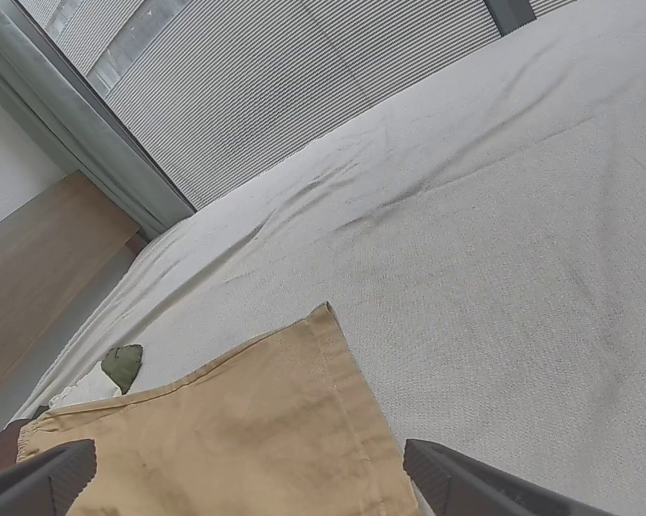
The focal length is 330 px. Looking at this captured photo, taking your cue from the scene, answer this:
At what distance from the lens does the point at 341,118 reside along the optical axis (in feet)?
3.670

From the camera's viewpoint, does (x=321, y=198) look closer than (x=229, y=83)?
Yes

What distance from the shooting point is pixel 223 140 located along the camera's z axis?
1205 millimetres

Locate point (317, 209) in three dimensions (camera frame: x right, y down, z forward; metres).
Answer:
(-0.009, -0.080, 0.552)

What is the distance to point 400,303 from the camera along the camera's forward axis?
28.5cm

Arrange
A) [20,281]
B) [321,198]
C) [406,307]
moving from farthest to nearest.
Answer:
[20,281] > [321,198] > [406,307]

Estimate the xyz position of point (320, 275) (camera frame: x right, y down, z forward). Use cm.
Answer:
(-0.3, 2.0, 39.0)

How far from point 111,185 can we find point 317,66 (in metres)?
0.932

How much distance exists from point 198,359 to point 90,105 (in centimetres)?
124.2

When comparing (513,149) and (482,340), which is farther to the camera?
(513,149)

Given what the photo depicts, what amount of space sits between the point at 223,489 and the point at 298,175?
69.8 cm

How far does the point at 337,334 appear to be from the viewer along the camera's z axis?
29.5cm

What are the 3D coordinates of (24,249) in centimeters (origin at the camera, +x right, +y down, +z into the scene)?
(-101.4, -4.6, 85.8)

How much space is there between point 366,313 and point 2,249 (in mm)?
1199

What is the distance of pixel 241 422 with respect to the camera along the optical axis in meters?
0.260

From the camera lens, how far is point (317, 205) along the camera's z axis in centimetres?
56.3

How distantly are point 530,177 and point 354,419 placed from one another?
28.0 centimetres

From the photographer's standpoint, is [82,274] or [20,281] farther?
[82,274]

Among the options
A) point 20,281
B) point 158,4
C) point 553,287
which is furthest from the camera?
point 158,4

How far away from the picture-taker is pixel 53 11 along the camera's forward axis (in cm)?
91.8

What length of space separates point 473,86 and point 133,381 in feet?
2.656

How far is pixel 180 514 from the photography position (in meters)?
0.202

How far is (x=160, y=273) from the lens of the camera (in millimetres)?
824
